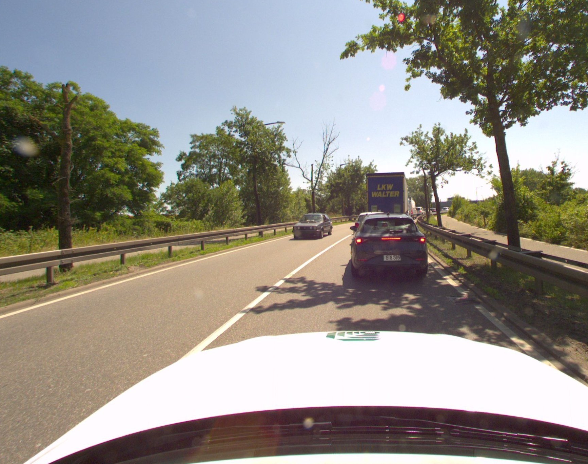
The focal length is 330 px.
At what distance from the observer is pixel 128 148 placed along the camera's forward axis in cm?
2540

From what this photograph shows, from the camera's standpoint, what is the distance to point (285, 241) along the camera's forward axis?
56.6 ft

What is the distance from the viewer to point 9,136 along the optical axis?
77.3ft

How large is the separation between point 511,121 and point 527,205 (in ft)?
26.5

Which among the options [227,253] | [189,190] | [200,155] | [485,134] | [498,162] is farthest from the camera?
[200,155]

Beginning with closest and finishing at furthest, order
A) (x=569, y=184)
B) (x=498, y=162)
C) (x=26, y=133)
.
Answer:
(x=498, y=162)
(x=569, y=184)
(x=26, y=133)

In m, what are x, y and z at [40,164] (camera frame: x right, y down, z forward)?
(-15.05, -4.17, 22.62)

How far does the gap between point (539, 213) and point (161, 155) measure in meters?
29.0

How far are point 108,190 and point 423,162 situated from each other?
796 inches

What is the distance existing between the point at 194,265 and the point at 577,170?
2217 cm

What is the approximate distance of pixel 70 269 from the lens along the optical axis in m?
9.08

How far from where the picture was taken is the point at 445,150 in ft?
56.3

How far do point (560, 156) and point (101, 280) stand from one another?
23.3m

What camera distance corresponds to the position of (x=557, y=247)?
9.19 metres

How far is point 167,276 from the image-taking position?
340 inches

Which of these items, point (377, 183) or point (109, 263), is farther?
point (377, 183)

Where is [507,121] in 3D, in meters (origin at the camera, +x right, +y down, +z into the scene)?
(5.70, -2.91, 7.81)

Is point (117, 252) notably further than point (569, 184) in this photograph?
No

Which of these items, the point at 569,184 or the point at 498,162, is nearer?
the point at 498,162

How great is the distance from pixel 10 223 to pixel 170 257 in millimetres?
16288

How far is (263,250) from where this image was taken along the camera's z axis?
13331 millimetres

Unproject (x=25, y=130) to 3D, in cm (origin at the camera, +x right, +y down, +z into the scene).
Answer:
(-1684, -653, 2388)

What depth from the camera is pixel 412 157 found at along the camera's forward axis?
672 inches
